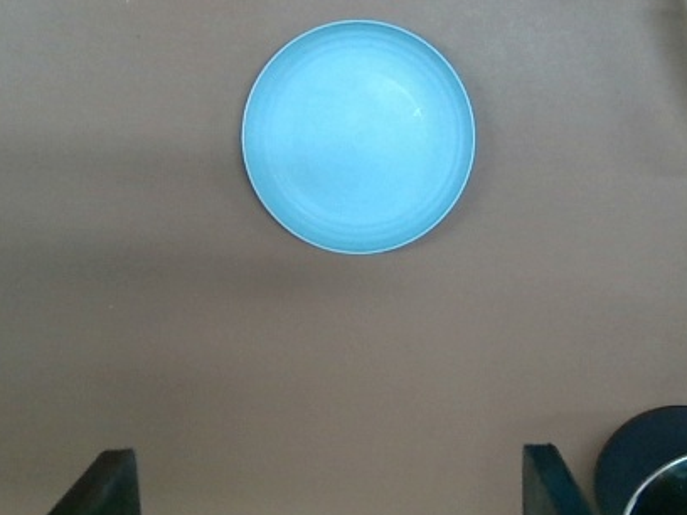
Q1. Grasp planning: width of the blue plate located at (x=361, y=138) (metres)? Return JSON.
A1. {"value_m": 0.205}

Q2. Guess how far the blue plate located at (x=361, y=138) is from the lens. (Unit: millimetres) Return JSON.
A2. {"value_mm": 577}

